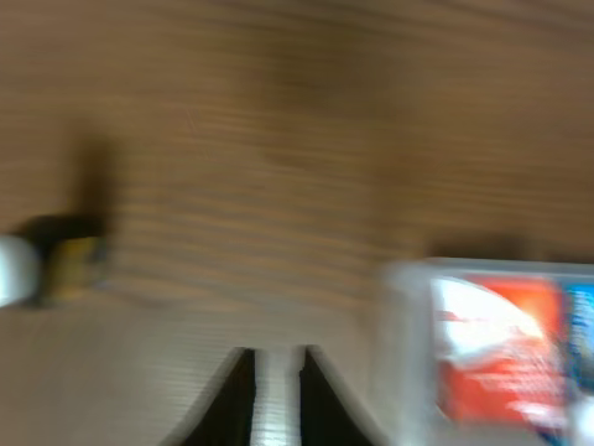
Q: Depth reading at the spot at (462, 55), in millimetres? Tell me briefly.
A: It's roughly 283 millimeters from the lens.
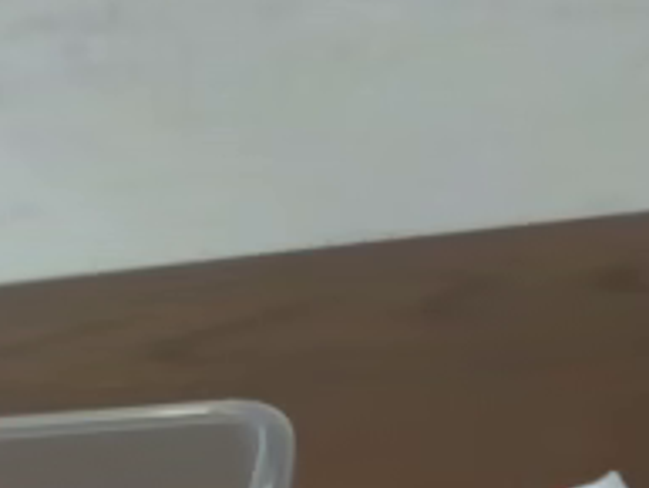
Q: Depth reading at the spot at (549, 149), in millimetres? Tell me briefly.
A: It's roughly 592 millimeters from the lens.
